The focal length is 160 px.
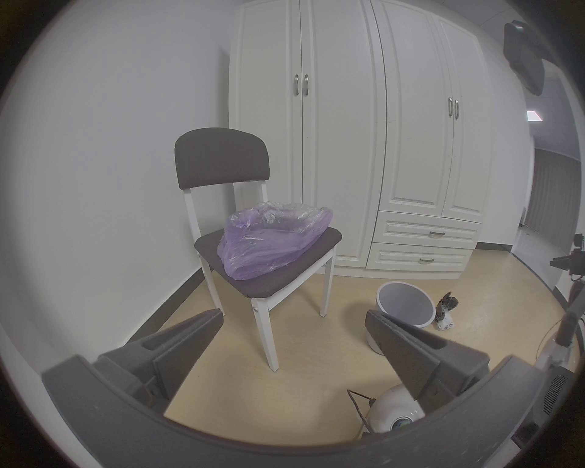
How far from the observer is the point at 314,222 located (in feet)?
1.56

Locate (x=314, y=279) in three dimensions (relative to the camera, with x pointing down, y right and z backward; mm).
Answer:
(280, 138, -961)

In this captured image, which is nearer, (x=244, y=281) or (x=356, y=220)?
(x=244, y=281)

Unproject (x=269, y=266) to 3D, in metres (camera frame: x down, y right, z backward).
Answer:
(0.062, -0.045, -0.302)

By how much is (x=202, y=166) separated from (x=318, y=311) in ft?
2.59

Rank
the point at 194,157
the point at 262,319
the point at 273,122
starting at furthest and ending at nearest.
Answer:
the point at 273,122 > the point at 194,157 > the point at 262,319

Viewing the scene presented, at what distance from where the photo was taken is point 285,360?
0.51m

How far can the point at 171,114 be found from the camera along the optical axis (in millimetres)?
539

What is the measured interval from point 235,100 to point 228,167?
48.3cm

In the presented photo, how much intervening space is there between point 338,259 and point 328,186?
0.44 metres

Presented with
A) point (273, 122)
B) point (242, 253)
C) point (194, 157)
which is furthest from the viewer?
point (273, 122)

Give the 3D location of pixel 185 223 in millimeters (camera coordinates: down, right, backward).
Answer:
(-61, -591, -776)

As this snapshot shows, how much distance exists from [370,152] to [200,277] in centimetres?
118.4

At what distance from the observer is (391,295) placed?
0.57 meters

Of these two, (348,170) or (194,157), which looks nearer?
(194,157)

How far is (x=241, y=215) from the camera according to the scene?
475 millimetres

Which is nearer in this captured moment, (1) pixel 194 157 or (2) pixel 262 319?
(2) pixel 262 319

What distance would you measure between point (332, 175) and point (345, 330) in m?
0.73

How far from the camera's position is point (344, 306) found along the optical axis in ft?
2.45

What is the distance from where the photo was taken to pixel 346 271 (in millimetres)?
951

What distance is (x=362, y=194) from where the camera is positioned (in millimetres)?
739

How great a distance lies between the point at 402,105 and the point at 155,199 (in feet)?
4.03

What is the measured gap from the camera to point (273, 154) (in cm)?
74.2
